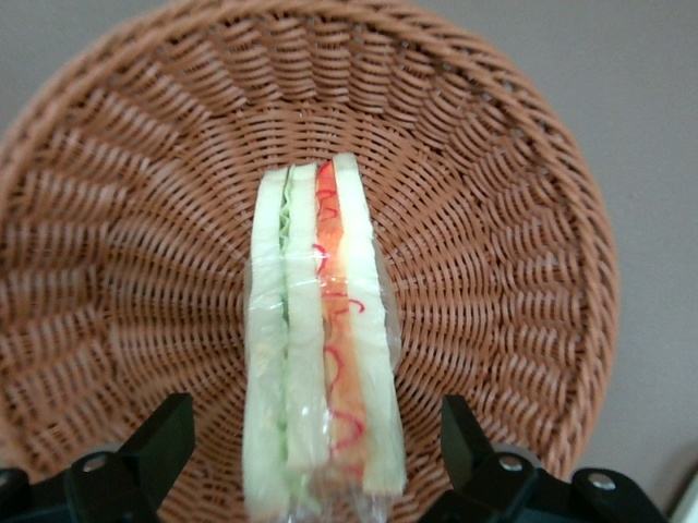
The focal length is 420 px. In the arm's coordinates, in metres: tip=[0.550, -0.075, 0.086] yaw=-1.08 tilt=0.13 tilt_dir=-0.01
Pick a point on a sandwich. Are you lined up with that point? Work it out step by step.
Sandwich: at (316, 349)
Spot straight below the gripper: (320, 402)
Gap right in the picture: about -0.001 m
Gap up in the picture: about 0.026 m
Picture right, in the arm's axes = (cos(yaw), sin(yaw)) = (cos(-1.08), sin(-1.08)) = (0.471, -0.882)
Picture up, in the arm's axes = (-sin(yaw), cos(yaw)) = (0.882, 0.471)
Move = gap right * picture right + gap up * picture up = -0.001 * (0.471, -0.882) + 0.026 * (0.882, 0.471) = (0.022, 0.013) m
Goal = tip + move = (0.550, -0.075) + (0.022, 0.013) = (0.572, -0.062) m
Length of the move = sqrt(0.022^2 + 0.013^2) = 0.026 m
Lined up (within 0.02 m)? 0.026 >= 0.02, so no
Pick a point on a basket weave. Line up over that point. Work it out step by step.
Basket weave: at (491, 251)
Spot straight below the gripper: (320, 402)
Gap right in the picture: about 0.094 m
Gap up in the picture: about 0.057 m
Picture right, in the arm's axes = (cos(yaw), sin(yaw)) = (cos(-1.08), sin(-1.08)) = (0.471, -0.882)
Picture up, in the arm's axes = (-sin(yaw), cos(yaw)) = (0.882, 0.471)
Move = gap right * picture right + gap up * picture up = 0.094 * (0.471, -0.882) + 0.057 * (0.882, 0.471) = (0.095, -0.056) m
Goal = tip + move = (0.550, -0.075) + (0.095, -0.056) = (0.645, -0.131) m
Length of the move = sqrt(0.095^2 + (-0.056)^2) = 0.110 m
Lined up already (within 0.02 m)? 0.110 >= 0.02, so no
